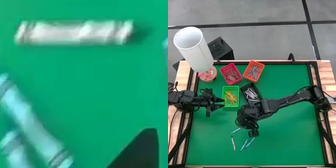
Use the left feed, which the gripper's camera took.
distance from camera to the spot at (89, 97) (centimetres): 25.8
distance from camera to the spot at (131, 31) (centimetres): 26.0
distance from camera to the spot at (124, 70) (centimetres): 25.7
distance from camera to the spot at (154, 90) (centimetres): 24.9
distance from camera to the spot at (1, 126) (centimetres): 26.8
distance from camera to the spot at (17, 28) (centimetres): 28.2
